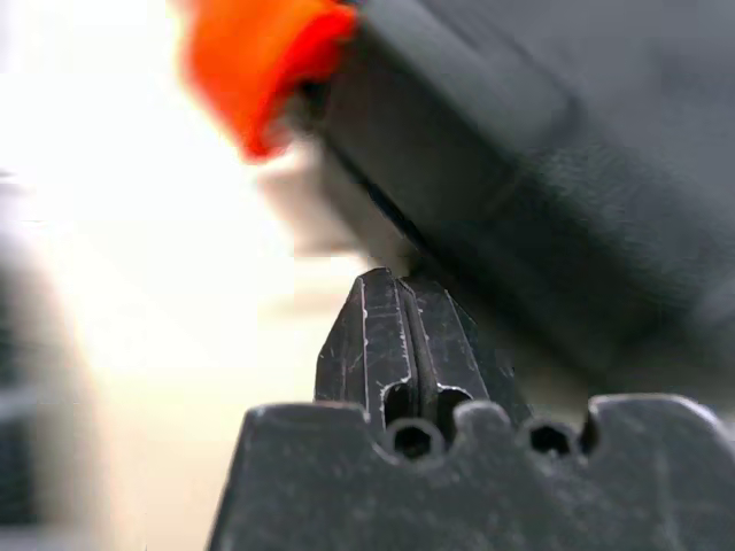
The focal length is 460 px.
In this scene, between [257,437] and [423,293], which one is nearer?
[257,437]

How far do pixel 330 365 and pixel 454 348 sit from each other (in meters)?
0.018

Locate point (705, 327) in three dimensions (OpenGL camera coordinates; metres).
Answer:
(0.046, -0.008, -0.062)

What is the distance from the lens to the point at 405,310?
73 millimetres

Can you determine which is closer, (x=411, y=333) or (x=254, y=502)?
(x=254, y=502)

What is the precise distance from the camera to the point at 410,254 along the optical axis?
0.088 meters

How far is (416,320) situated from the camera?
0.231 ft

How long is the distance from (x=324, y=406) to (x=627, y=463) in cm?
3.3

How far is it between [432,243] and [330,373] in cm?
3.0

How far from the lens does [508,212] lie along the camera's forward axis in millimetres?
66

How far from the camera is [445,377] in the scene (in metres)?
0.060

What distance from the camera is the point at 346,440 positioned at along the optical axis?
1.99 inches

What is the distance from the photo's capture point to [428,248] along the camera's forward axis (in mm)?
81

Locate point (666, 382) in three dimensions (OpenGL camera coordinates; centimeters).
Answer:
(4.5, -1.7, -6.9)

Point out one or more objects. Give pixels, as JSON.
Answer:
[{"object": "latch", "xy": [258, 57]}]

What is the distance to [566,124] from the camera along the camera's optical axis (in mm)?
64
